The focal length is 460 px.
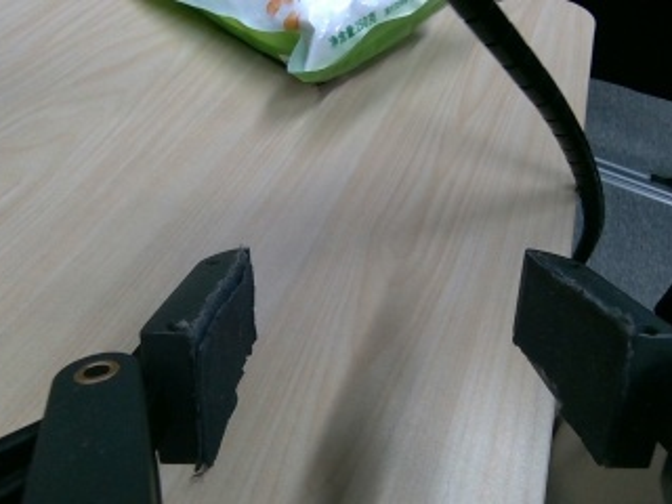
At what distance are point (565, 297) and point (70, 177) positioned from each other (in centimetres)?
20.1

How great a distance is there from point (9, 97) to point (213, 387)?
227 mm

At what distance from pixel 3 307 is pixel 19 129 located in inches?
3.79

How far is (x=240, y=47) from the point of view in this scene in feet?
0.885

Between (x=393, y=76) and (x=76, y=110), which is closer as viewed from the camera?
(x=76, y=110)

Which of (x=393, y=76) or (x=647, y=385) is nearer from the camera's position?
(x=647, y=385)

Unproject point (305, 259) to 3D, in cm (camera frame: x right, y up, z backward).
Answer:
(-1.2, -0.3, -18.7)

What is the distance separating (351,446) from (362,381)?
22mm

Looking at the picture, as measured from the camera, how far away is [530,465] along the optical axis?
14.9 cm

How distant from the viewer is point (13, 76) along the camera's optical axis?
235 millimetres

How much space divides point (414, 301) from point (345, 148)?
3.55 inches

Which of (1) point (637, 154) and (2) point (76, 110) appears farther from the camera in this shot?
(1) point (637, 154)

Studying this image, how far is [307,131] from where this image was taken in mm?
233

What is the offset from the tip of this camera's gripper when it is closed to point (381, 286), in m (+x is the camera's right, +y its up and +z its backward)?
(0.006, -0.006, -0.070)

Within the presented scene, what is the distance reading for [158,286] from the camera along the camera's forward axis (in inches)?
6.84

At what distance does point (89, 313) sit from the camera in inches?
6.49

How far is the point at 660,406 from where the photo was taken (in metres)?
0.068

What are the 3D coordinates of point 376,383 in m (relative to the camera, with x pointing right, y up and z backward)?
(0.015, -0.046, -0.160)

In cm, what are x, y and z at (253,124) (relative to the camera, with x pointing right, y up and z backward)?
(-4.2, 6.4, -23.2)

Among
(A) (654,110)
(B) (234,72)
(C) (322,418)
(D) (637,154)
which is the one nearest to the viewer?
(C) (322,418)

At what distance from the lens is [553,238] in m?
0.208

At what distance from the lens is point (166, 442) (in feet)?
0.236

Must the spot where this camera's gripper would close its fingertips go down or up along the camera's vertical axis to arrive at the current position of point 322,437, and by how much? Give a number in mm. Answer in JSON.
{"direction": "down", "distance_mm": 53}

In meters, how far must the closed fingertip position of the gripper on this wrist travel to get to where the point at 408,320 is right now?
0.067

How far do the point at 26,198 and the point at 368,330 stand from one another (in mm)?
152

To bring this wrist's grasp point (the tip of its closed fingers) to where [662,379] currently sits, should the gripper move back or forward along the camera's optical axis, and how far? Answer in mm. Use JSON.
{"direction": "back", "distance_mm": 46}

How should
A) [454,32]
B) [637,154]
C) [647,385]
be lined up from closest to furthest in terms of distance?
1. [647,385]
2. [454,32]
3. [637,154]
